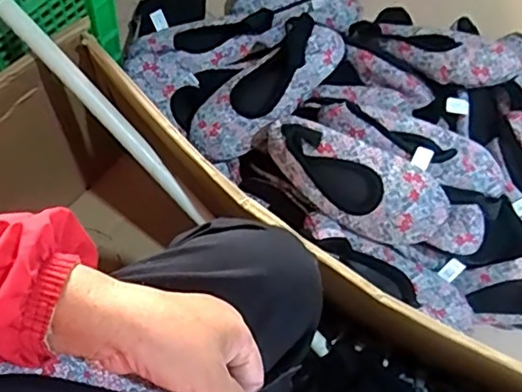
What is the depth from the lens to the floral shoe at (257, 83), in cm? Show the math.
Opposite edges: (198, 151), (334, 30)
Real size parallel to the image plane: about 26.4 cm
Size in pixels = sqrt((334 - 198)^2 + (151 - 30)^2) = 182 px
Focal length: about 580 px
Distance from the camera = focal length * real size / size in pixels = 580 * 26.4 / 182 = 84.1 cm
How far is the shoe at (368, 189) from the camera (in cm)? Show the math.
Opposite edges: (266, 145), (446, 222)
Real size parallel to the image plane: about 26.1 cm
Size in pixels = sqrt((446 - 266)^2 + (222 - 145)^2) = 196 px
Distance from the camera = focal length * real size / size in pixels = 580 * 26.1 / 196 = 77.2 cm
